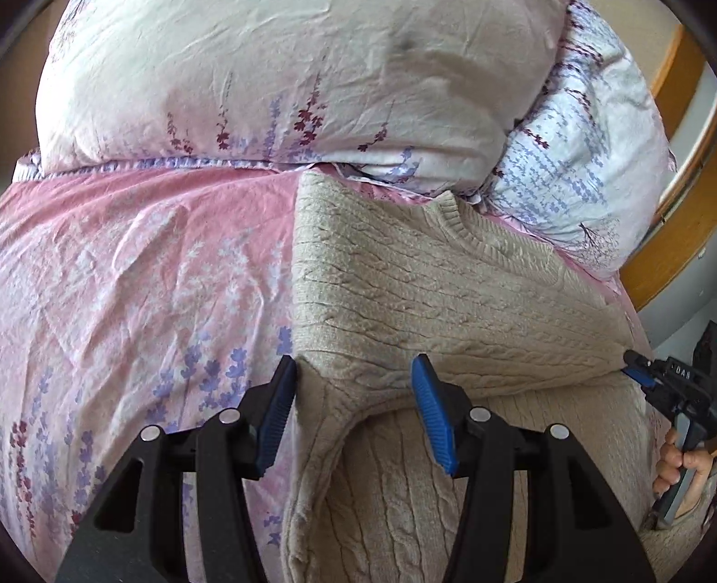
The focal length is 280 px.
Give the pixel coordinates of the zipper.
can't see any zipper
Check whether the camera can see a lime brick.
no
Can the camera see the pink floral sheet right now?
yes
distance camera the surface at 216,131
Report lengths in m.
0.163 meters
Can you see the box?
no
